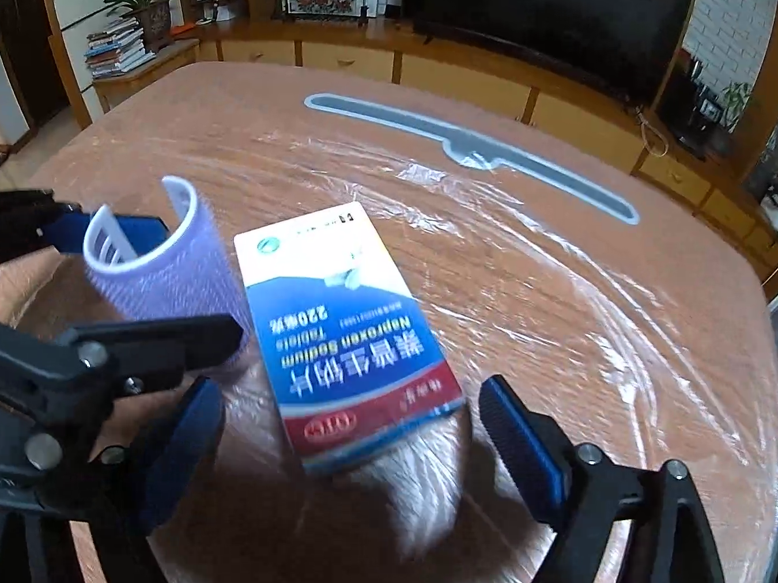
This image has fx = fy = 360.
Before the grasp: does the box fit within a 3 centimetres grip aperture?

no

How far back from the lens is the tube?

8.8 centimetres from the camera.

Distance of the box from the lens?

About 9.7 centimetres from the camera.

